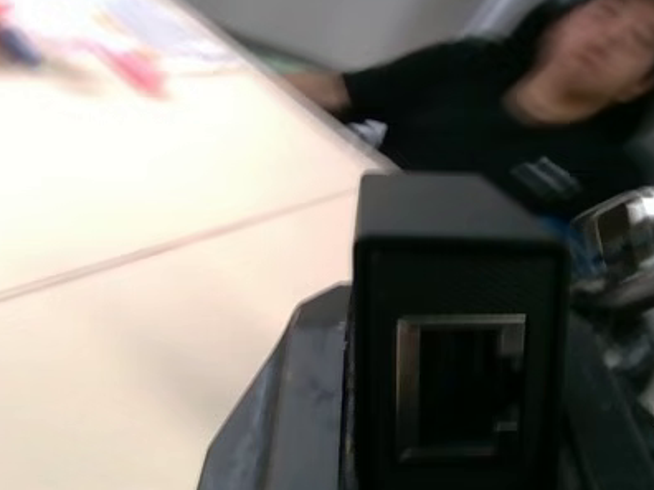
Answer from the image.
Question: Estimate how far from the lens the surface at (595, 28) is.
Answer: 0.909 m.

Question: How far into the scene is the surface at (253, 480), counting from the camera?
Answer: 0.062 m.

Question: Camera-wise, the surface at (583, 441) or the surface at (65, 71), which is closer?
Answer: The surface at (583, 441).

